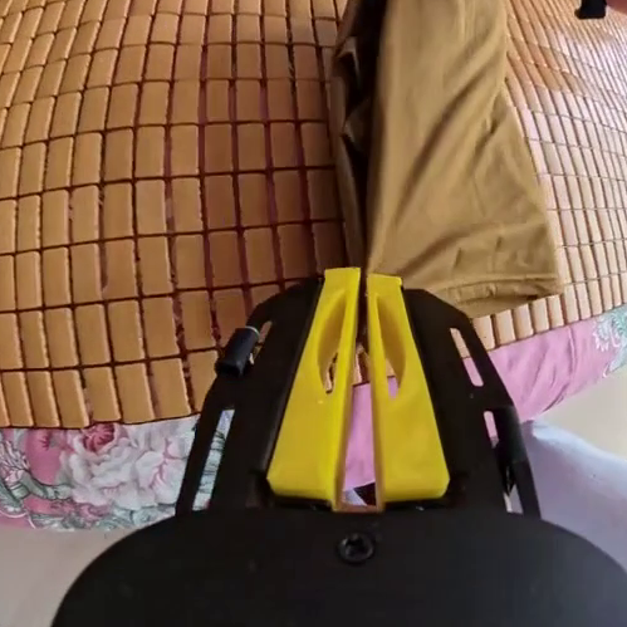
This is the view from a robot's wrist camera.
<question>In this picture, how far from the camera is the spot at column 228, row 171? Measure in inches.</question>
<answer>10.2 inches, roughly.</answer>
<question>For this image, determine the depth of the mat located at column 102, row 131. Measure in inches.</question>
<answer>Around 9.3 inches.</answer>
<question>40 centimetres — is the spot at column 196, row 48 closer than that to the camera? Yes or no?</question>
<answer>yes</answer>
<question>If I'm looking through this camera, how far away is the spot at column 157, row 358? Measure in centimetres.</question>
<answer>25.1 centimetres or so.</answer>
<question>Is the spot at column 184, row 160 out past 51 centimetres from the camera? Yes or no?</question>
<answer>no</answer>
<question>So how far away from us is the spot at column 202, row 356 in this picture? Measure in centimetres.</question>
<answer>I'd estimate 25.9 centimetres.</answer>
